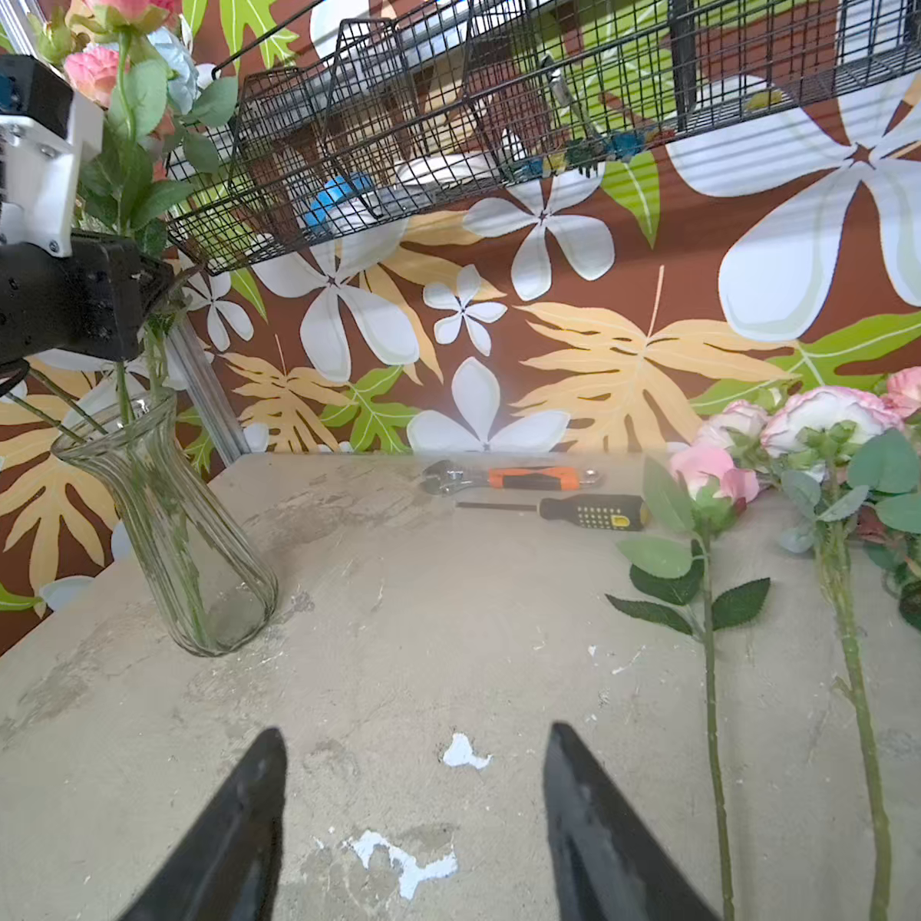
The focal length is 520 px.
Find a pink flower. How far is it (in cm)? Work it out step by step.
Position in the image: (702, 462)
Endpoints: (669, 467), (757, 478)
Size in the image = √((757 - 669)² + (478 - 467)²) = 89 px
Real size ≈ 6.6 cm
Distance from the camera = focal length · real size / size in the image = 520 · 6.6 / 89 = 38.6 cm
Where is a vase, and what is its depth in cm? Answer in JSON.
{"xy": [211, 580], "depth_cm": 45.7}
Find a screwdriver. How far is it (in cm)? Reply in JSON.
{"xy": [610, 513], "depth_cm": 43.8}
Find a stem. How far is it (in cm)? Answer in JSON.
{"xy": [836, 580], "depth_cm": 31.1}
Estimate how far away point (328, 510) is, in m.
0.628
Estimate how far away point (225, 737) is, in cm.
39.8
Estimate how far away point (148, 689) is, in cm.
47.0
